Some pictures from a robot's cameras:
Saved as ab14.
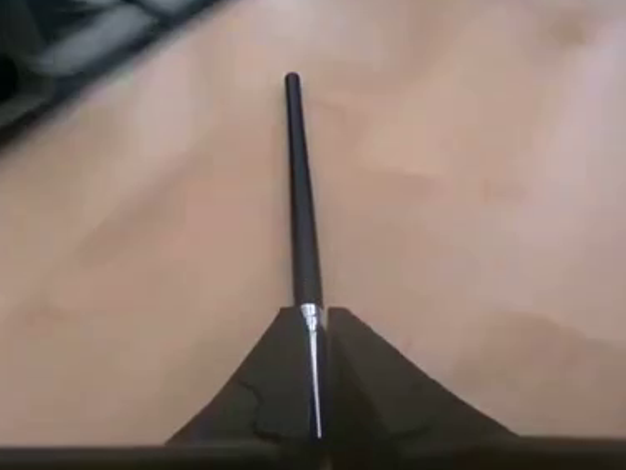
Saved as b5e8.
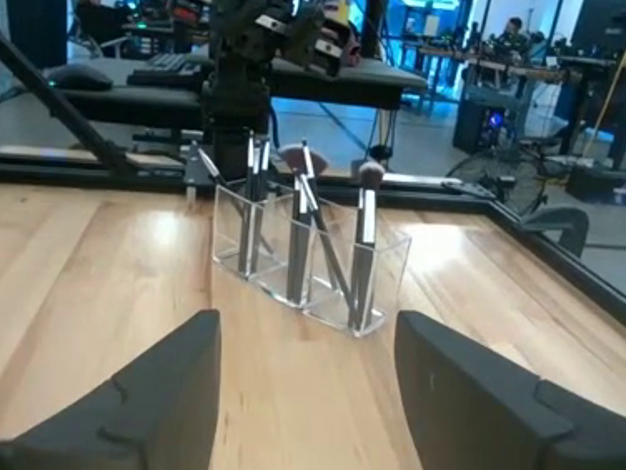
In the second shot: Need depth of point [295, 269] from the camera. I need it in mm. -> 480 millimetres
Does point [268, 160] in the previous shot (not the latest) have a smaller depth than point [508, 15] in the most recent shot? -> Yes
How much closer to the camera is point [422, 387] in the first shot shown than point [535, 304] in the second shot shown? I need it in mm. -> 480 millimetres
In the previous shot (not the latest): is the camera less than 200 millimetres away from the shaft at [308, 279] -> Yes
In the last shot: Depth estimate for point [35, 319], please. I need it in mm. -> 403 millimetres
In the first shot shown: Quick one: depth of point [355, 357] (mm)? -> 83 millimetres
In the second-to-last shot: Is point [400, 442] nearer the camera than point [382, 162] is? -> Yes
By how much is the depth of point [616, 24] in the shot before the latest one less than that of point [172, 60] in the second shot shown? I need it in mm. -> 1026 millimetres
